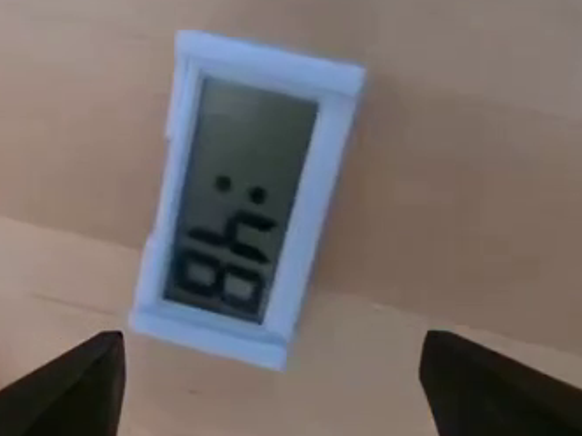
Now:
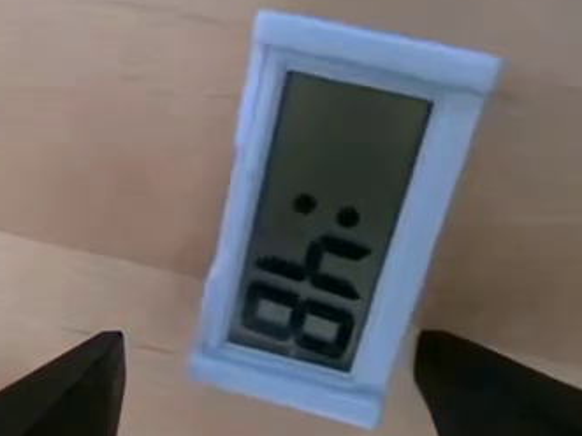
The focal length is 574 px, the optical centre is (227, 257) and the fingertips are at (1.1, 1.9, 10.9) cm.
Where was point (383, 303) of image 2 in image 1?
[285, 265]
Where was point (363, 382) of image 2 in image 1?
[272, 331]
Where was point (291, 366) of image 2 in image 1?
[216, 319]
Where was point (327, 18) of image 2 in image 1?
[231, 36]
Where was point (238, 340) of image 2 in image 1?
[173, 298]
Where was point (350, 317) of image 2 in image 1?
[261, 278]
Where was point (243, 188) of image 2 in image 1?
[173, 172]
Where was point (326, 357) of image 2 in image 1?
[244, 312]
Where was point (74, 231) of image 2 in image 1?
[37, 210]
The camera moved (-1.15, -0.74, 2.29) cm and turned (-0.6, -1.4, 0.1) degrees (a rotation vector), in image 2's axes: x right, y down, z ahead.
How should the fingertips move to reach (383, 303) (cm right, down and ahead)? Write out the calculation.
Match in image 1: (285, 265)
Lens distortion: small
Corrected for the turn = (285, 265) rotated by (0.6, 1.4, -0.1) degrees = (299, 259)
Disparity in x = 299 − 383 = -84 px
Pixels from centre = 299 − 227 = 72 px
Depth = (focal length × move right − pixels from centre × move ahead) / disparity = (574 × (-1.15) − 72 × 2.29) / (-84) = (-660.1 − 164.88) / (-84) = -824.98 / (-84) = 9.8 cm
Right of the camera = (x − centre x) × depth / focal length = (383 − 227) × 9.8 / 574 = 2.7 cm
Down from the camera = (y − centre y) × depth / focal length = (303 − 257) × 9.8 / 574 = 0.8 cm
Offset = (right, down, depth) − fingertips = (2.7, 0.8, 9.8) − (1.1, 1.9, 10.9) = (1.6, -1.1, -1.1) cm
Is that point where the fingertips would close? maybe
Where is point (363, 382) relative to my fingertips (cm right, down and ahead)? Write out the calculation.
Match in image 1: (272, 331)
Lens distortion: small
Corrected for the turn = (272, 331) rotated by (0.6, 1.4, -0.1) degrees = (286, 325)
Disparity in x = 286 − 363 = -77 px
Pixels from centre = 286 − 227 = 59 px
Depth = (focal length × move right − pixels from centre × move ahead) / disparity = (574 × (-1.15) − 59 × 2.29) / (-77) = (-660.1 − 135.11) / (-77) = -795.21 / (-77) = 10.3 cm
Right of the camera = (x − centre x) × depth / focal length = (363 − 227) × 10.3 / 574 = 2.4 cm
Down from the camera = (y − centre y) × depth / focal length = (382 − 257) × 10.3 / 574 = 2.2 cm
Offset = (right, down, depth) − fingertips = (2.4, 2.2, 10.3) − (1.1, 1.9, 10.9) = (1.3, 0.3, -0.6) cm
Is that point where the fingertips would close? yes
